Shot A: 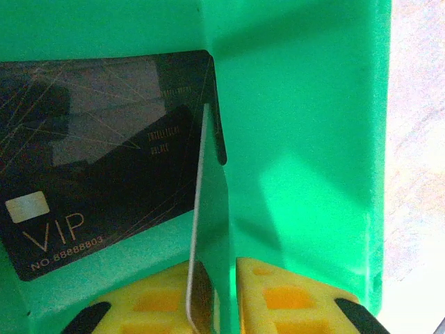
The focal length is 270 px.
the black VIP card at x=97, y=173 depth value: 0.103 meters
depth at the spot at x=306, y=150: 0.100 meters
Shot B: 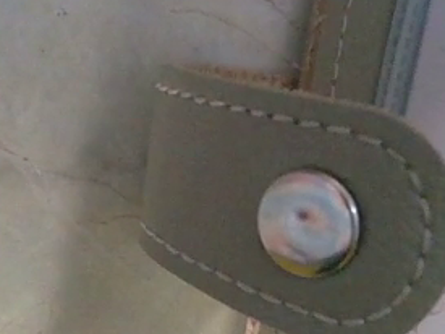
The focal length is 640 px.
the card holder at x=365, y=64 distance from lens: 0.083 meters
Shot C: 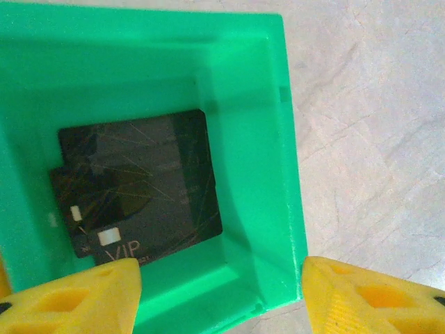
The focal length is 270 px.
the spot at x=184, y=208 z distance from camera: 0.182 meters
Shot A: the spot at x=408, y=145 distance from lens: 0.269 meters
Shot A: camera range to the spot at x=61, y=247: 0.101 meters
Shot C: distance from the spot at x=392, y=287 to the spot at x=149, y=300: 0.146 meters
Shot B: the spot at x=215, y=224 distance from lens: 0.064 meters
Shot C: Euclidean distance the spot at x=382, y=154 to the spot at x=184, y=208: 0.231 meters
